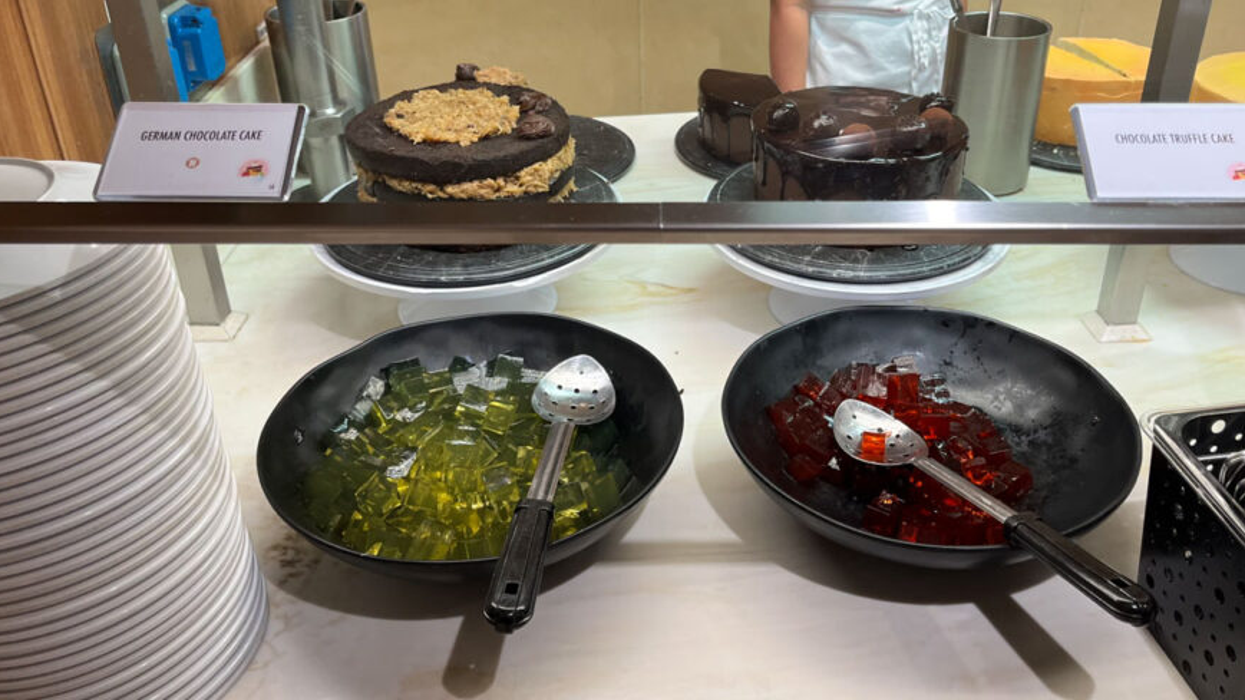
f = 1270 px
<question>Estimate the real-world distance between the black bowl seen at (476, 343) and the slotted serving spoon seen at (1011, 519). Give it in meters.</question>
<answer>0.59 m.</answer>
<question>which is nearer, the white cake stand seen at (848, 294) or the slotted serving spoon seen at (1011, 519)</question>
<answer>The slotted serving spoon.</answer>
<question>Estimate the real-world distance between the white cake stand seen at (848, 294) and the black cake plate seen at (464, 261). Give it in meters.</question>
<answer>0.42 m.</answer>
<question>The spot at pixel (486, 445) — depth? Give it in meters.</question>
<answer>1.23 m.</answer>
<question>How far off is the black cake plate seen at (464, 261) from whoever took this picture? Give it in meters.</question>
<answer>1.40 m.</answer>
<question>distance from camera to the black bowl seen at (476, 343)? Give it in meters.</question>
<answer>1.36 m.</answer>
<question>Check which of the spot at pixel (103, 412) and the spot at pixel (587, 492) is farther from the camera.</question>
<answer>The spot at pixel (587, 492).</answer>
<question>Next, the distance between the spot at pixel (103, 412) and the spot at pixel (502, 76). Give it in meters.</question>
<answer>0.52 m.</answer>
